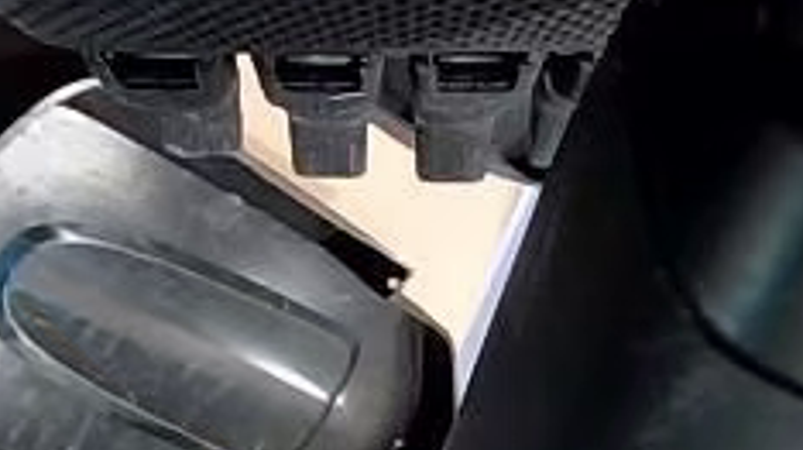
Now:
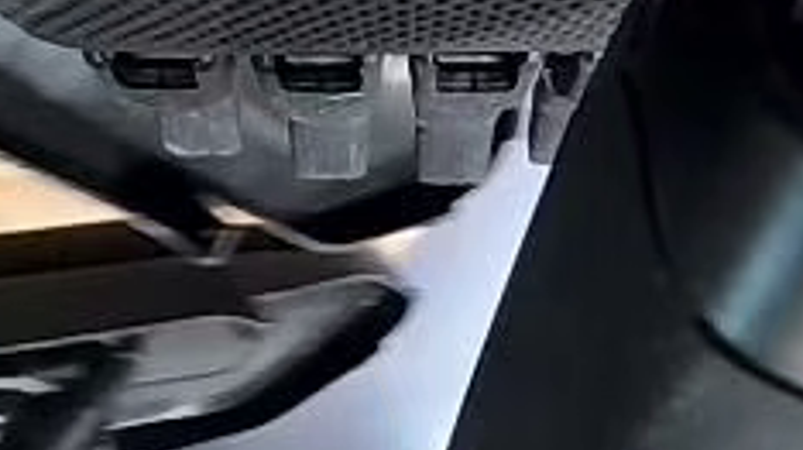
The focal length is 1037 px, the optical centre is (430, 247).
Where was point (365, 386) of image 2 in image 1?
out of view
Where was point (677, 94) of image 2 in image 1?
on the gripper
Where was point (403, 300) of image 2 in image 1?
out of view
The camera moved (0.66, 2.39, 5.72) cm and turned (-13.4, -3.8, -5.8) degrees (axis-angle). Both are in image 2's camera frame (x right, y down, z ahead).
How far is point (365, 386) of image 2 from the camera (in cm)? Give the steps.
In image 1: out of view, so can't triangulate
Depth ≈ 56.5 cm
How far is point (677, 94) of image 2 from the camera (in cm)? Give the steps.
In image 1: it moves with the camera, so can't triangulate
Depth ≈ 6.0 cm
